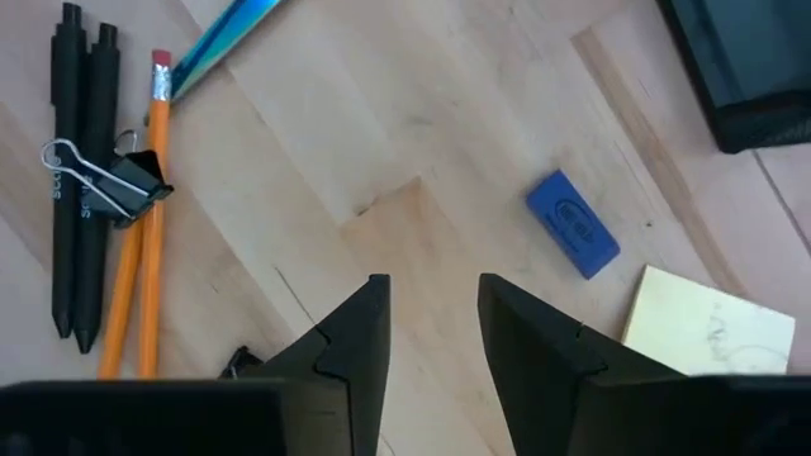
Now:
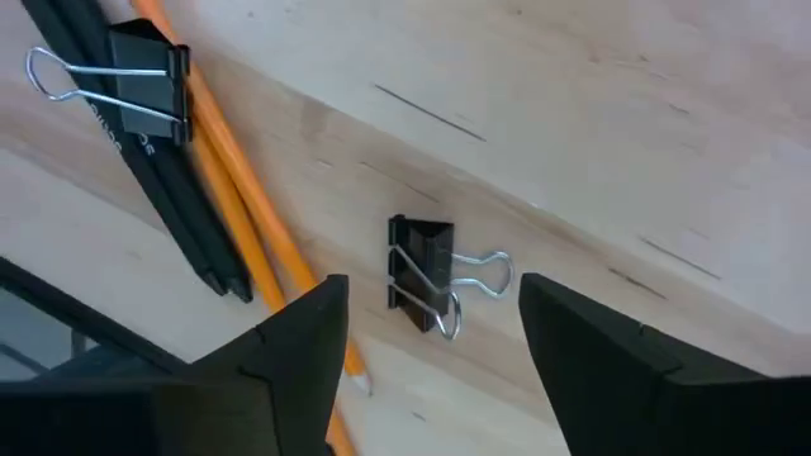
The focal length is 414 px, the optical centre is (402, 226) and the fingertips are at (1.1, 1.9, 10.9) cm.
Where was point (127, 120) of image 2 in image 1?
[85, 196]
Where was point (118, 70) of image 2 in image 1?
[110, 175]
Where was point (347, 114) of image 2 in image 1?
[246, 270]
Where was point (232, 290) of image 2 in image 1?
[75, 336]
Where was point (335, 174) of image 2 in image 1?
[217, 299]
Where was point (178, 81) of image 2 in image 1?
[150, 204]
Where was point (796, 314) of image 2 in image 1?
out of view
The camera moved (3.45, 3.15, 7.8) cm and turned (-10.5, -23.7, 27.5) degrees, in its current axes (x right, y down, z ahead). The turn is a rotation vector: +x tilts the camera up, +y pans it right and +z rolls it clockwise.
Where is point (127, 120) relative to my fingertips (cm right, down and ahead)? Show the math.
Same point in image 1: (85, 196)
Lens distortion: small
Without the rotation = (85, 196) rotated by (10.5, 23.7, -27.5) degrees = (297, 221)
Shift in x = 297 - 127 = 170 px
Pixels from centre = 297 - 402 = -105 px
Depth = (focal length × move right - pixels from centre × move ahead) / shift = (414 × 3.45 - (-105) × 7.8) / 170 = (1428.3 - (-819)) / 170 = 2247.3 / 170 = 13.2 cm
Right of the camera = (x - centre x) × depth / focal length = (127 - 402) × 13.2 / 414 = -8.8 cm
Down from the camera = (y - centre y) × depth / focal length = (120 - 226) × 13.2 / 414 = -3.4 cm
From the fingertips = (right, down, depth) - fingertips = (-8.8, -3.4, 13.2) - (1.1, 1.9, 10.9) = (-9.9, -5.3, 2.3) cm
Is that point where the fingertips would close? no
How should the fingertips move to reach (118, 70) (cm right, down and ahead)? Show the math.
Same point in image 1: (110, 175)
Lens distortion: small
Without the rotation = (110, 175) rotated by (10.5, 23.7, -27.5) degrees = (303, 197)
Shift in x = 303 - 118 = 185 px
Pixels from centre = 303 - 402 = -99 px
Depth = (focal length × move right - pixels from centre × move ahead) / shift = (414 × 3.45 - (-99) × 7.8) / 185 = (1428.3 - (-772.2)) / 185 = 2200.5 / 185 = 11.9 cm
Right of the camera ≈ -8.3 cm
Down from the camera ≈ -4.6 cm
From the fingertips = (right, down, depth) - fingertips = (-8.3, -4.6, 11.9) - (1.1, 1.9, 10.9) = (-9.4, -6.5, 1.0) cm
Is that point where the fingertips would close? no
